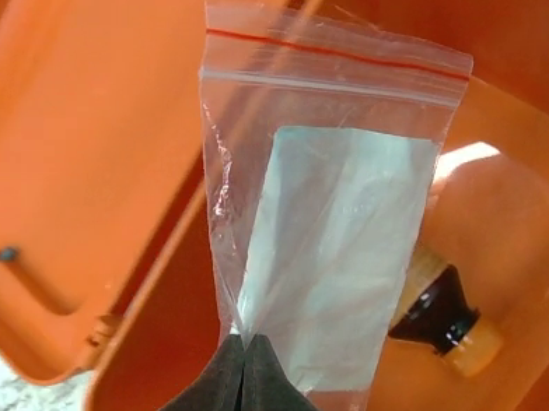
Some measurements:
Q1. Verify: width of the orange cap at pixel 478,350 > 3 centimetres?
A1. No.

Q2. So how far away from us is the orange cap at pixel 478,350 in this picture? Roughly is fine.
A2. 0.24 metres.

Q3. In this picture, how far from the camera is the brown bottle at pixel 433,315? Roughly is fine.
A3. 0.24 metres.

